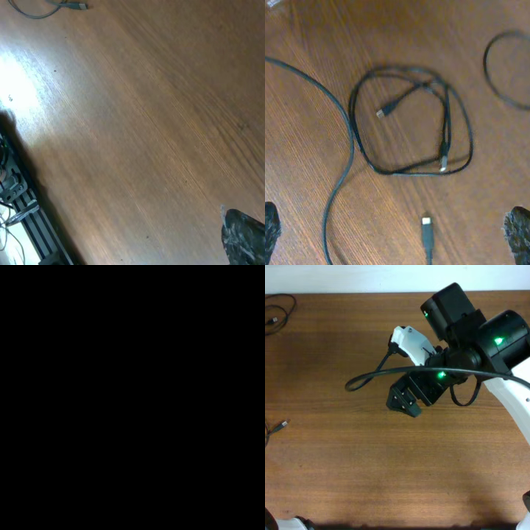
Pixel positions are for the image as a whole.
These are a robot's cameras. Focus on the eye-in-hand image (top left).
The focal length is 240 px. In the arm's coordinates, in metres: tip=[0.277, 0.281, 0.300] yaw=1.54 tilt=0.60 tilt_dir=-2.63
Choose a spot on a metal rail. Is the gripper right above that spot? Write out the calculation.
Metal rail: at (28, 189)
Going straight down, the gripper lands at: (174, 168)
Offset right in the picture ≈ -0.270 m
Offset up in the picture ≈ -0.049 m
Picture right, in the arm's axes = (cos(yaw), sin(yaw)) = (cos(1.54), sin(1.54)) = (0.031, 1.000)
Picture up, in the arm's axes = (-sin(yaw), cos(yaw)) = (-1.000, 0.031)
Move = offset right * picture right + offset up * picture up = -0.270 * (0.031, 1.000) + (-0.049) * (-1.000, 0.031) = (0.041, -0.272) m
New position = tip + move = (0.277, 0.281) + (0.041, -0.272) = (0.318, 0.009) m
Length of the move = sqrt(0.041^2 + (-0.272)^2) = 0.275 m
Lined up (within 0.02 m)? 0.275 >= 0.02, so no
